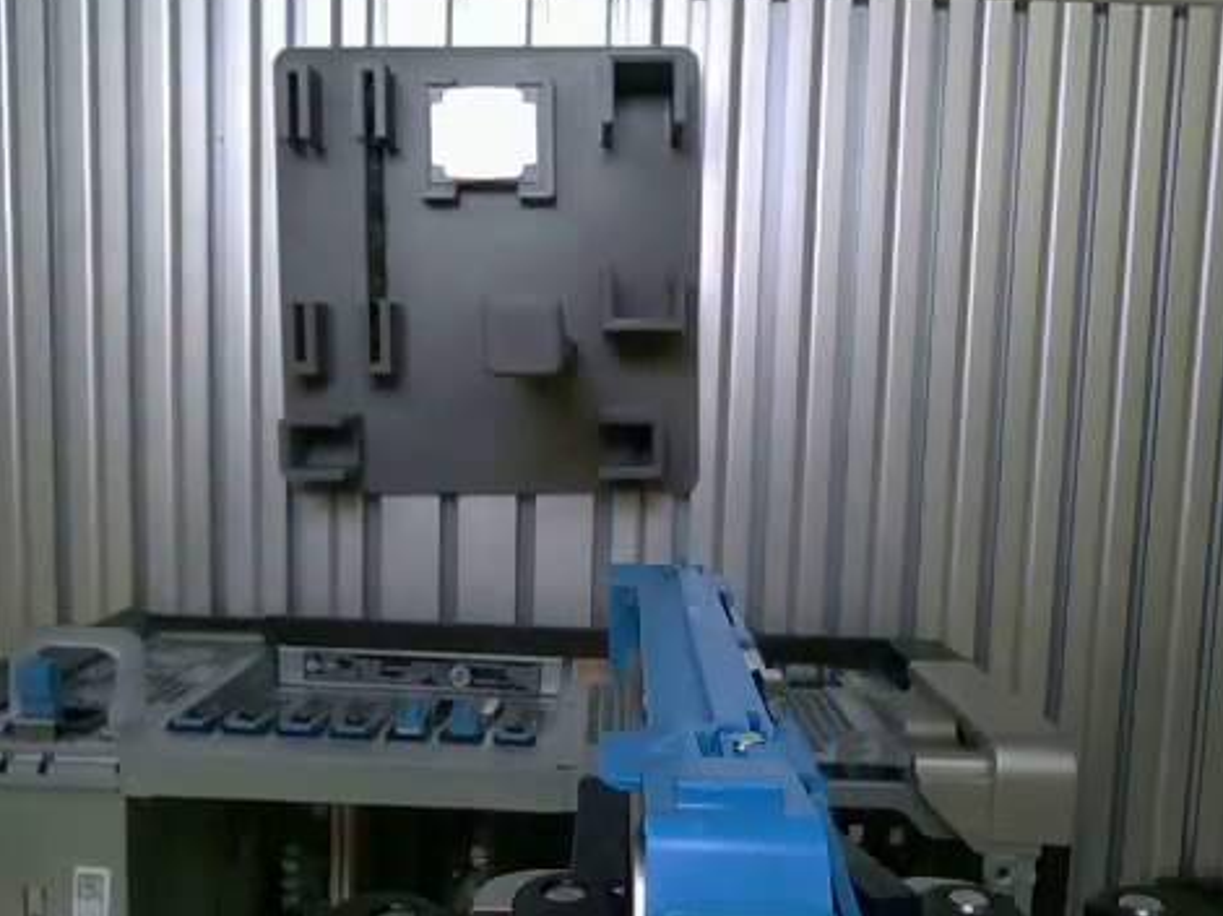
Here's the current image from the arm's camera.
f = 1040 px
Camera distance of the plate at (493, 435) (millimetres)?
Looks like 513 millimetres.
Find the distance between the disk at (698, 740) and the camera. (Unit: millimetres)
140 millimetres, roughly.
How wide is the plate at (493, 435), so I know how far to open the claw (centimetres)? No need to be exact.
Close to 21 centimetres.
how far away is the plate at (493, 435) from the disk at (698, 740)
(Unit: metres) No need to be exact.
My estimate is 0.39 metres.
